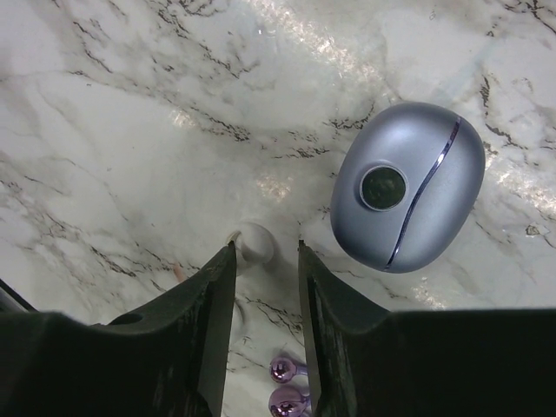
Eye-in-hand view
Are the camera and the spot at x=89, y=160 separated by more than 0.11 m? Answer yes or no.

Yes.

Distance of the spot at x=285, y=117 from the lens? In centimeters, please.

15 cm.

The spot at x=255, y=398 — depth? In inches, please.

7 in.

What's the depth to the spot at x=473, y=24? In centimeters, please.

12 cm.

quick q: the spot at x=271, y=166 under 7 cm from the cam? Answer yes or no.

No.

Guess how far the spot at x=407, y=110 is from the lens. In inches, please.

4 in.

